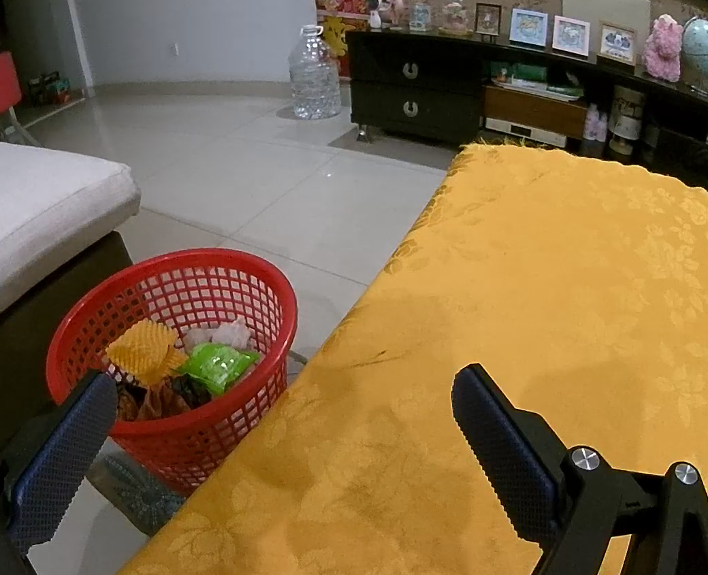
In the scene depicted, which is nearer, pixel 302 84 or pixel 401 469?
pixel 401 469

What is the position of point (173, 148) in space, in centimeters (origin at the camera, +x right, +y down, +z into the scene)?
(-79.3, -62.4, 167.9)

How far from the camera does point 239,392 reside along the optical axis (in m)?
0.245

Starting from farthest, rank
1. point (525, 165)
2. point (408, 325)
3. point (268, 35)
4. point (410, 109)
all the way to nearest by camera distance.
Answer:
1. point (268, 35)
2. point (410, 109)
3. point (525, 165)
4. point (408, 325)

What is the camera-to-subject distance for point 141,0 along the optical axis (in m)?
2.095

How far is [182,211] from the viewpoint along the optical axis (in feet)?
4.071

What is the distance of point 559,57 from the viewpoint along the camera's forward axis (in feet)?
3.379

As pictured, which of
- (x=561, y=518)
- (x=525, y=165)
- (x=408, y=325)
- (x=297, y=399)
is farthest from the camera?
(x=525, y=165)

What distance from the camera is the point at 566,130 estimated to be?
3.981 feet

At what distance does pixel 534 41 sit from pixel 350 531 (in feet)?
4.586

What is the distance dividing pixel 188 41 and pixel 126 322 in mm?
2537

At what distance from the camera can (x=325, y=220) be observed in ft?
3.842

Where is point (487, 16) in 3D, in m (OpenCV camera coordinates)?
(0.482, -0.869, 1.130)

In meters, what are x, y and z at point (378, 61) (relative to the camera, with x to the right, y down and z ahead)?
(0.109, -0.782, 1.321)

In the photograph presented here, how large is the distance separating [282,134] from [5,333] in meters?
1.460

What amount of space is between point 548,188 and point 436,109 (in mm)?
1003

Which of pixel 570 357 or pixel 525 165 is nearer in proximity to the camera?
pixel 570 357

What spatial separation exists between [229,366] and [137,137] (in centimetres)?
200.0

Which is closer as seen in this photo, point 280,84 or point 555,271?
point 555,271

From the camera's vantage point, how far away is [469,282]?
0.354 metres

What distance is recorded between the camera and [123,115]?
2.209 m

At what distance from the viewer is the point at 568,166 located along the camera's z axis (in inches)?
20.76

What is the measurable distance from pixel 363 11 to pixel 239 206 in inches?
44.62
